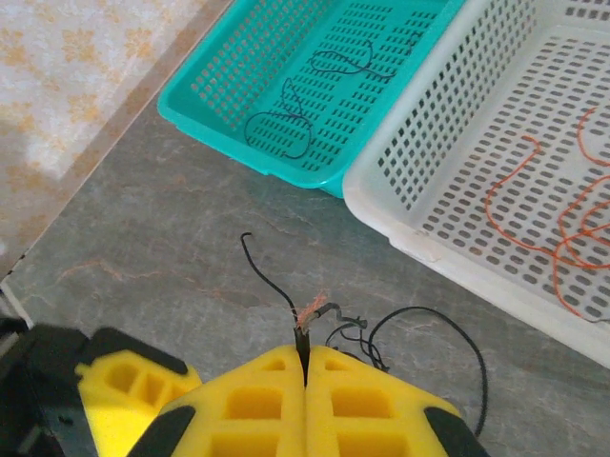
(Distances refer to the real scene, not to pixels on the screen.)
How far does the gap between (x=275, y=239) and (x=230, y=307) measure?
0.289 ft

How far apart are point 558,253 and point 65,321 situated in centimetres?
56.0

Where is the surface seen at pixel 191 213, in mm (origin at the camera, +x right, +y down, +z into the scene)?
(-150, -15, 474)

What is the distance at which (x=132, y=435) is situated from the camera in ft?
0.46

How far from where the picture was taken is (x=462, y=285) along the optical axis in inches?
9.15

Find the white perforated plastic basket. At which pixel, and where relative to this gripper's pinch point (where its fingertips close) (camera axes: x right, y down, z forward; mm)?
[419,143], offset (98, -108, 236)

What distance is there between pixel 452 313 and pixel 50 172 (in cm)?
64.3

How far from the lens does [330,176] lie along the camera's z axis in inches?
11.24

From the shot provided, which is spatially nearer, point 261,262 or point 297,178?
point 297,178

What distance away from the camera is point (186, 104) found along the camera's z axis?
16.86 inches

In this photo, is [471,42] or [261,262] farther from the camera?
[261,262]

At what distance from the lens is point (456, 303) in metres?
0.33

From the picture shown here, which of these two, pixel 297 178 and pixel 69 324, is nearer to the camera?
pixel 297 178

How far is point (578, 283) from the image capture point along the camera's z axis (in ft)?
0.96

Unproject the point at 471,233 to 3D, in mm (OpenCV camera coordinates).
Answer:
(148, 8, 337)

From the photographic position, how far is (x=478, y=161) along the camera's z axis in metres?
0.36

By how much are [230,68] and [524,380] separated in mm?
441

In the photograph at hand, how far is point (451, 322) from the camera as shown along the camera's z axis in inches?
12.60
